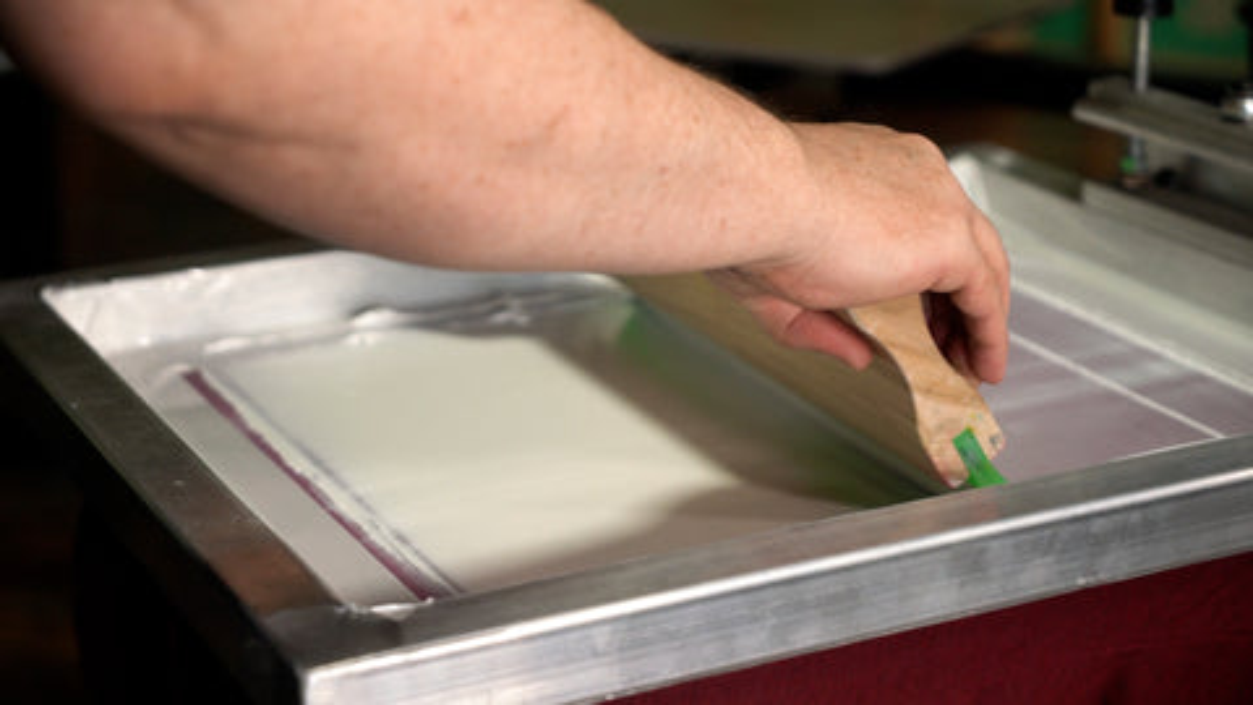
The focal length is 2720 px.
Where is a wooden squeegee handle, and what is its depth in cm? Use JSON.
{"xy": [930, 385], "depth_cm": 140.3}
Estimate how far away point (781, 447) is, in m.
1.51
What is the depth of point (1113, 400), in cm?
151.8
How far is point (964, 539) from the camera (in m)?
1.25
